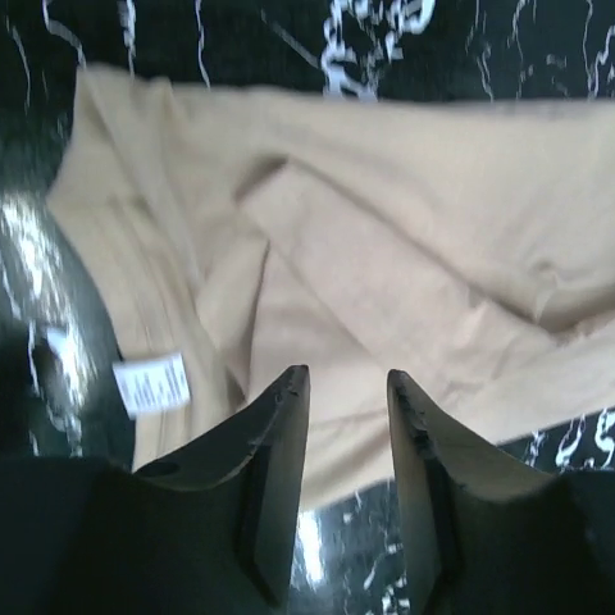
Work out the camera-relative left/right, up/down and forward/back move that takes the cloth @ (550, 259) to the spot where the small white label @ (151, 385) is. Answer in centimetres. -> left: 22.2, down: 6.9, back: 6.8
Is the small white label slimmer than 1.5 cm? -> nope
